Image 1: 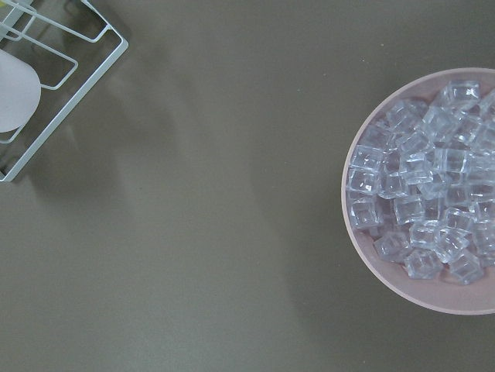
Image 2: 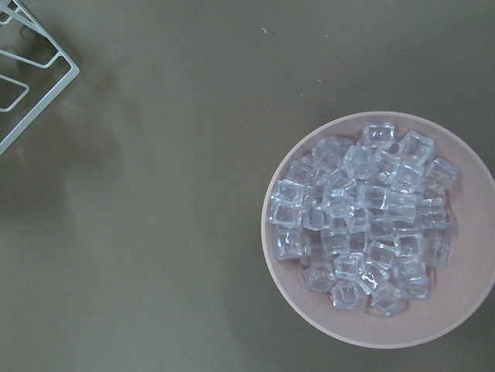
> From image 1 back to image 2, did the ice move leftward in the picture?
yes
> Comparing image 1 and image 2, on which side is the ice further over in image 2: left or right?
left
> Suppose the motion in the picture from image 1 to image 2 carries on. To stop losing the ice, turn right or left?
left
